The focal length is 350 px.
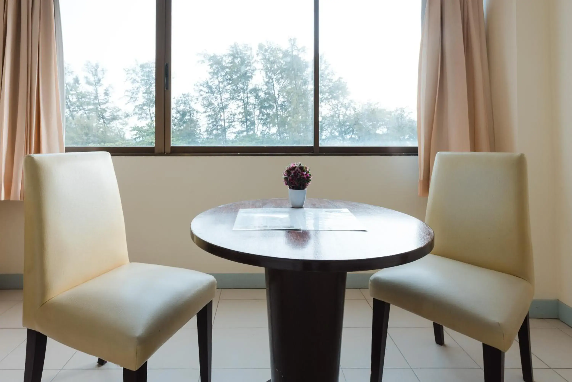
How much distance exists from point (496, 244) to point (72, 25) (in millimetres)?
2987

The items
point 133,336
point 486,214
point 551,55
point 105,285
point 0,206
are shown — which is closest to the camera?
point 133,336

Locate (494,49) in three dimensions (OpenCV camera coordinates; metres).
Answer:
(1.39, -0.94, 2.34)

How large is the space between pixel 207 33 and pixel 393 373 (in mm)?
2414

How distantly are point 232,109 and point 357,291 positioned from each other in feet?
5.22

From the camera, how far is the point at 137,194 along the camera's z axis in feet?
8.14

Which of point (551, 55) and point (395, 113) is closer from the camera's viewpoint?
point (551, 55)

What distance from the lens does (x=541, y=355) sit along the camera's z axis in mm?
1721

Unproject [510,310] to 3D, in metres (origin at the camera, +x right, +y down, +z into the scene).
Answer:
(0.74, 0.39, 1.16)

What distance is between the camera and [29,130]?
230cm

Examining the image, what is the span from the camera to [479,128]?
231 centimetres

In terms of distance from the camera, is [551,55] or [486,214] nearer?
[486,214]

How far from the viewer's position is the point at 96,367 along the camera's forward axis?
161 centimetres

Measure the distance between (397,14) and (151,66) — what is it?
5.99 ft

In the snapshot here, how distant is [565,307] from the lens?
205cm

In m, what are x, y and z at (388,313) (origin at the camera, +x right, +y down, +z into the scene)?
(0.42, 0.50, 1.43)

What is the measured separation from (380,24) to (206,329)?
2341 mm

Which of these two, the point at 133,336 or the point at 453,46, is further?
the point at 453,46

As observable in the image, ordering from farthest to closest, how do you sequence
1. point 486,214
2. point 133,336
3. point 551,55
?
point 551,55 > point 486,214 > point 133,336

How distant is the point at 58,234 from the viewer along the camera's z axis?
1.18 m

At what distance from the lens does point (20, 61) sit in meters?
2.29

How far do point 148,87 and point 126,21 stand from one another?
0.49 meters

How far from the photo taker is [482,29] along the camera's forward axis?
2.35 metres
